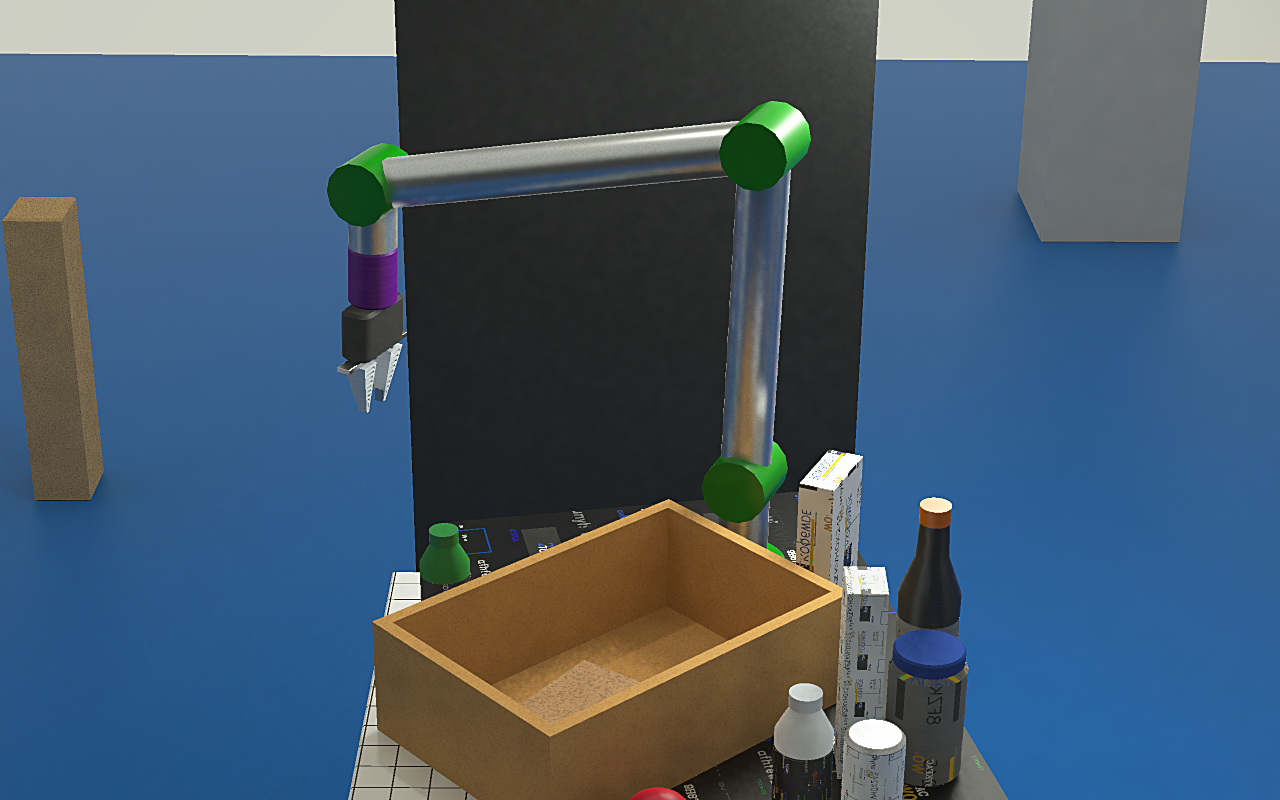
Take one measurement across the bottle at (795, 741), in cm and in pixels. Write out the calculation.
True size ≈ 5.2 cm
Edge pixels: (774, 740), (833, 743)
Size in pixels = √((833 - 774)² + (743 - 740)²) = 59 px
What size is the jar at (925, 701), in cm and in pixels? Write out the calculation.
True size ≈ 14.5 cm
Edge pixels: (920, 787), (930, 630)
Size in pixels = √((930 - 920)² + (787 - 630)²) = 157 px
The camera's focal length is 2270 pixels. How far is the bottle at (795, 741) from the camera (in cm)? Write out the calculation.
Distance from the camera = focal length × true size / size in pixels = 2270 × 5.2 / 59 = 200.1 cm
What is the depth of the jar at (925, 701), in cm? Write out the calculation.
Distance from the camera = focal length × true size / size in pixels = 2270 × 14.5 / 157 = 209.6 cm
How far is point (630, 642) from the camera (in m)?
2.33
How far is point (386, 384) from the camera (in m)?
2.54
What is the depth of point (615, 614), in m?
2.35
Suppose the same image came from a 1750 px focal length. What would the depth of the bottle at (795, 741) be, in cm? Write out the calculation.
Distance from the camera = focal length × true size / size in pixels = 1750 × 5.2 / 59 = 154.2 cm
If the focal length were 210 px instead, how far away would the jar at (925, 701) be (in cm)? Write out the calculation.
Distance from the camera = focal length × true size / size in pixels = 210 × 14.5 / 157 = 19.4 cm
